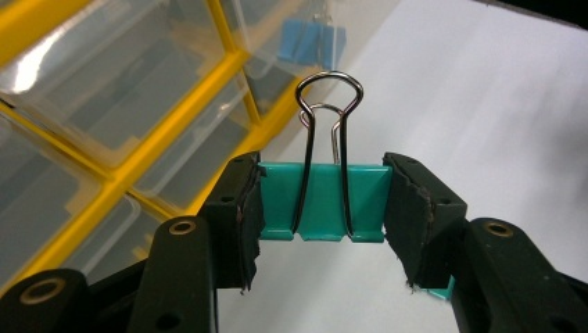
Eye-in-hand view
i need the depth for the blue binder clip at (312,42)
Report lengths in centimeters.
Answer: 19.8 cm
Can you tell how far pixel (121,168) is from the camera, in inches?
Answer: 7.3 in
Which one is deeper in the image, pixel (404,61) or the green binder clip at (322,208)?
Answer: pixel (404,61)
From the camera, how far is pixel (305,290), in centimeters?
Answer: 25.7 cm
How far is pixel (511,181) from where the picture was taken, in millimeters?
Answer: 281 mm
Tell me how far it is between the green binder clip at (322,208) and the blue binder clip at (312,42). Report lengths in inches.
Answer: 5.5 in
